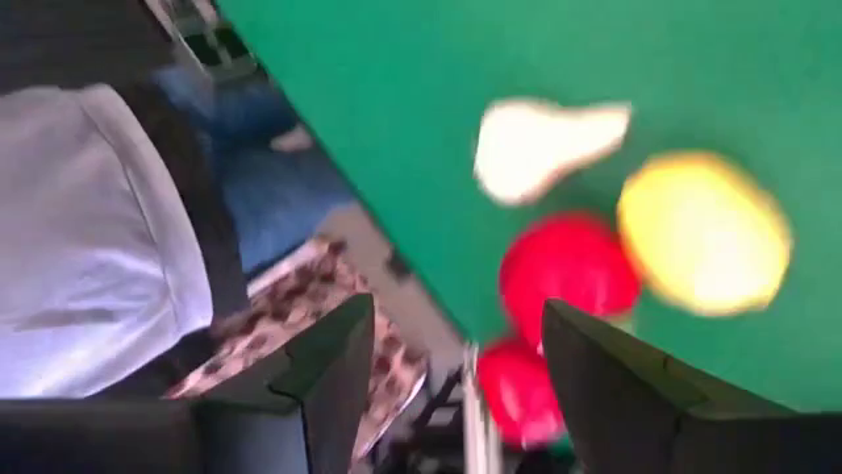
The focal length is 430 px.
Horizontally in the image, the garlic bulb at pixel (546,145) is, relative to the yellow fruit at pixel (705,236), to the left.
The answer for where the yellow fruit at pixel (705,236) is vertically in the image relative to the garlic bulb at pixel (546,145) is down.
